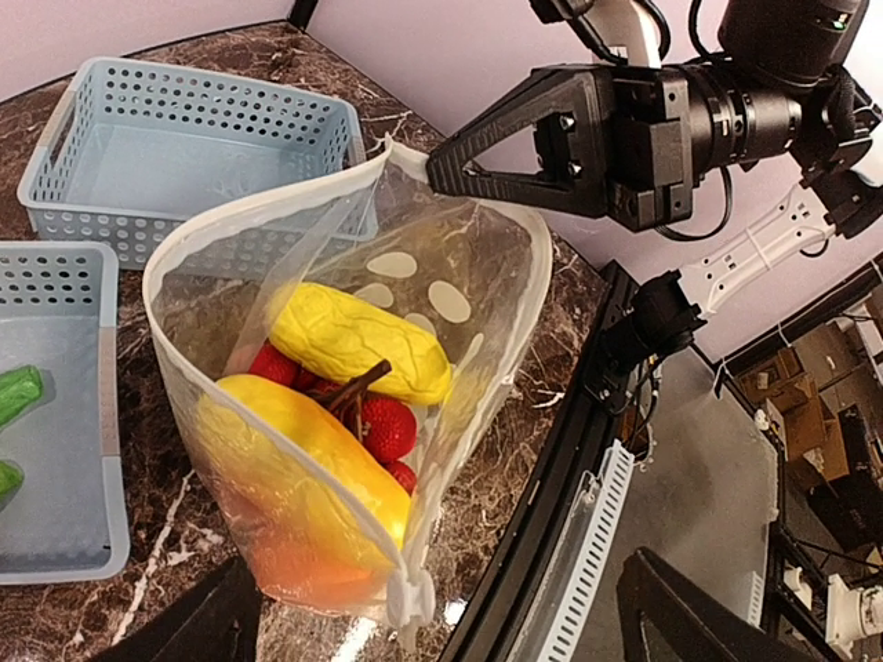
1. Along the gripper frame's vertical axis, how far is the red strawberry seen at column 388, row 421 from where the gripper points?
down: 2.5 inches
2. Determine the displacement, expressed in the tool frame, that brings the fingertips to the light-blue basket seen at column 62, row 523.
left: 9.7 inches, down: 4.8 inches, forward: 3.8 inches
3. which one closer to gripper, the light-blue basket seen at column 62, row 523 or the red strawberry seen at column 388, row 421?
the red strawberry
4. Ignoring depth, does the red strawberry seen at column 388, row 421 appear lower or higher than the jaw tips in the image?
higher
